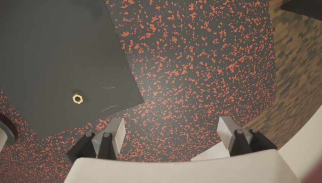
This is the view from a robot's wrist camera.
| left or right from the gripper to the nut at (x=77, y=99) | left |
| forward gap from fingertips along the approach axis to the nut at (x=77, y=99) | 9.2 centimeters |
